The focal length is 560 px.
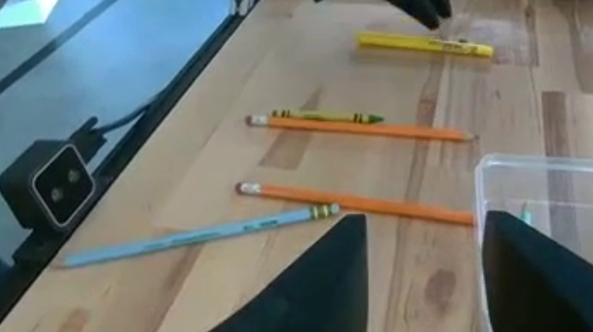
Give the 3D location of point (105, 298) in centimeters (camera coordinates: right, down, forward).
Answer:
(-11.2, 7.9, 35.5)

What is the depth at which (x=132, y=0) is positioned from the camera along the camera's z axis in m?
2.614

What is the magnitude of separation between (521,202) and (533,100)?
0.415ft

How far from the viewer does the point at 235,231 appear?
0.378 metres

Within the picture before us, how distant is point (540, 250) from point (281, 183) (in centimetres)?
33.3

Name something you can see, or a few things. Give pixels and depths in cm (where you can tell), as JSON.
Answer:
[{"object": "yellow pen", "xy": [424, 47], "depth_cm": 52.6}, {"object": "clear supply box", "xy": [578, 233]}]

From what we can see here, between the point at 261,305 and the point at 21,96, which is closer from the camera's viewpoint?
the point at 261,305

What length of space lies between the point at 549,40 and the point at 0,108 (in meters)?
1.964

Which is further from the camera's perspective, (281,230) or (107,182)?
(107,182)

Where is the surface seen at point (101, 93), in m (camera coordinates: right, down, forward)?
(-0.662, -0.255, 2.018)

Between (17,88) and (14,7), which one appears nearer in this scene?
(17,88)

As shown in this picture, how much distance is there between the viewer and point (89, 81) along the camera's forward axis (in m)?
2.103

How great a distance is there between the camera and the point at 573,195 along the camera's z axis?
36.1 cm

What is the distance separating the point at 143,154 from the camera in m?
0.457

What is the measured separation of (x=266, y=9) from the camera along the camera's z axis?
25.05 inches

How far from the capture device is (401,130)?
1.417ft

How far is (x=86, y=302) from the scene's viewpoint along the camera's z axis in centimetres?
35.5

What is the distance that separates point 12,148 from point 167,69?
0.562 m
